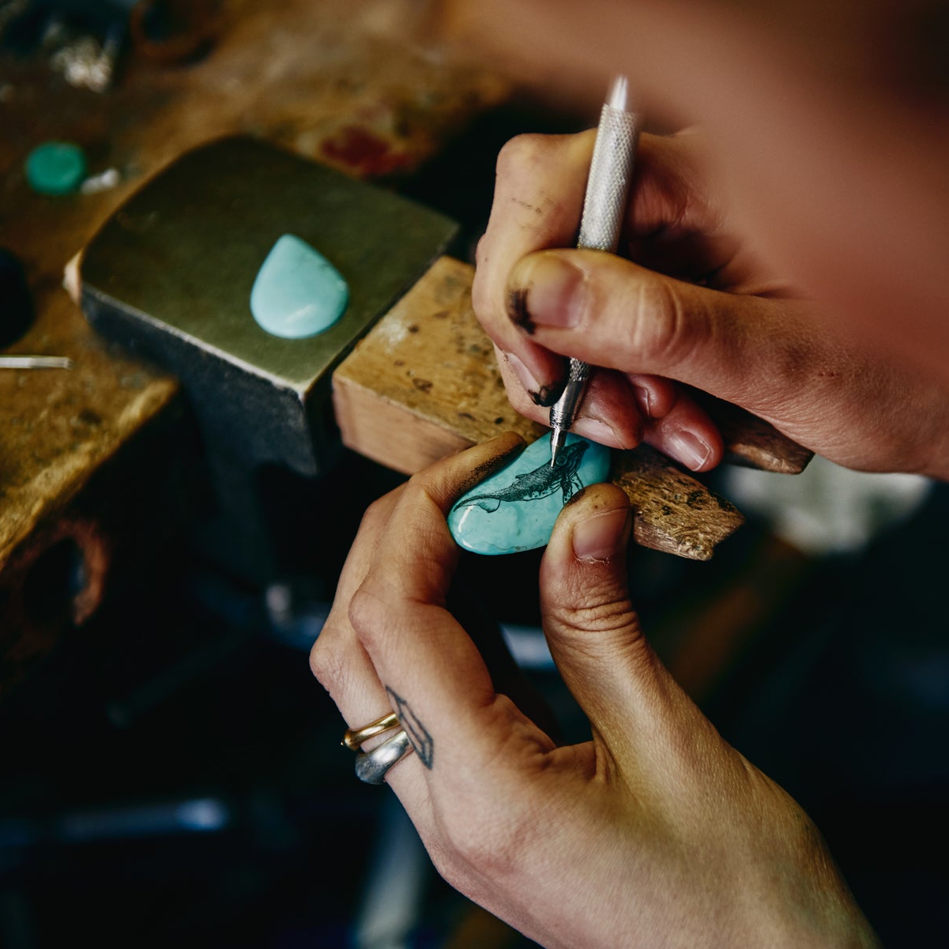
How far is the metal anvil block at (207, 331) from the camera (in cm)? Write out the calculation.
Edges: (77, 262), (331, 407)
Actual span ≈ 7.6 cm
Span in pixels = sqrt((331 - 77)^2 + (407 - 262)^2) = 292 px
Focal length ≈ 1610 px
Depth = focal length * actual span / span in pixels = 1610 * 7.6 / 292 = 41.9 cm
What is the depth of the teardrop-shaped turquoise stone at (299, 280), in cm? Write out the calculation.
Edges: (321, 253), (268, 332)
Actual span ≈ 2.4 cm
Span in pixels = sqrt((321 - 268)^2 + (332 - 253)^2) = 95 px
Depth = focal length * actual span / span in pixels = 1610 * 2.4 / 95 = 40.7 cm
